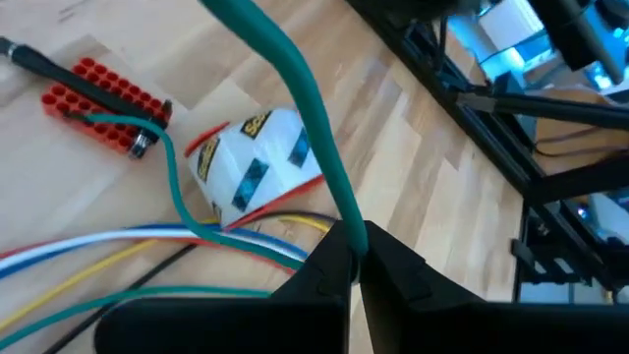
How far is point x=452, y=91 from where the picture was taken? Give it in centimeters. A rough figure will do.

Somewhere near 45 cm.

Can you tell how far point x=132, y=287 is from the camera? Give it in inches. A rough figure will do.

Roughly 8 in.

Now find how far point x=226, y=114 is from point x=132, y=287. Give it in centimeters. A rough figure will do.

It comes to 15 cm.

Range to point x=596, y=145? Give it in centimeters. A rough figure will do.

Close to 101 cm.

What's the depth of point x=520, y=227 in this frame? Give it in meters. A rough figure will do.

Close to 0.50 m.

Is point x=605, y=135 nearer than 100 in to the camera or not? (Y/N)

Y.

